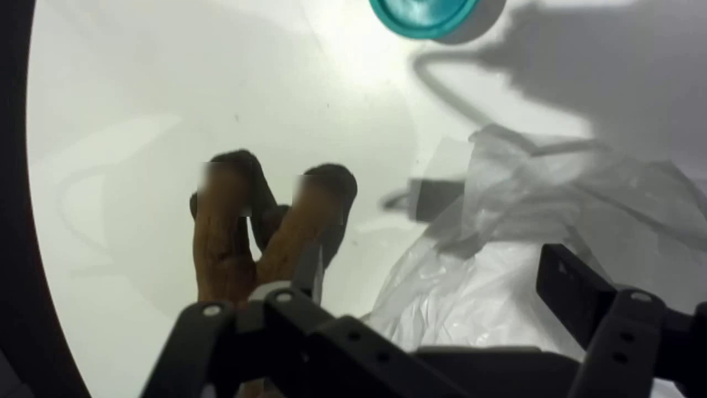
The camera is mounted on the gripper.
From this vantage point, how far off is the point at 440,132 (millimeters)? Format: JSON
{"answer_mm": 247}
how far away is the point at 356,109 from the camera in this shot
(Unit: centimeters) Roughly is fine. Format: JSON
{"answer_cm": 25}
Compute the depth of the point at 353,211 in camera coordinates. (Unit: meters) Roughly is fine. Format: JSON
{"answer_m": 0.28}
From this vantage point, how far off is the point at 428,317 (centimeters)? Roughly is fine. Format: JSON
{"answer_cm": 28}
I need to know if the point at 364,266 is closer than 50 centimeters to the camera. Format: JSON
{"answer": true}
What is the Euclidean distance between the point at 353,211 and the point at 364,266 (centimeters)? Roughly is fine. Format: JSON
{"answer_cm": 4}
